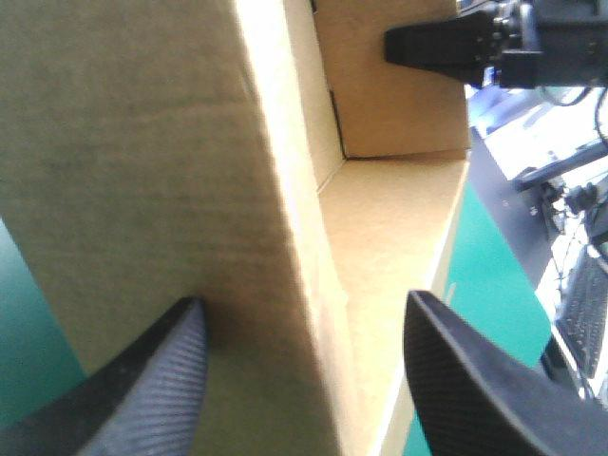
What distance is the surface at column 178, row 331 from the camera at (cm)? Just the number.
9.6

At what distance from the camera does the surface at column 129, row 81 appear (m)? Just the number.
0.097

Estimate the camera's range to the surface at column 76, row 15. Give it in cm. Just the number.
9.5

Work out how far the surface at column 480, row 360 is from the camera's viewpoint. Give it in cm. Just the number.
8.4

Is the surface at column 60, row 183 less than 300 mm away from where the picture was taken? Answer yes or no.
Yes.

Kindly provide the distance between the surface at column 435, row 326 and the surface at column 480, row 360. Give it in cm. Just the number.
1.3

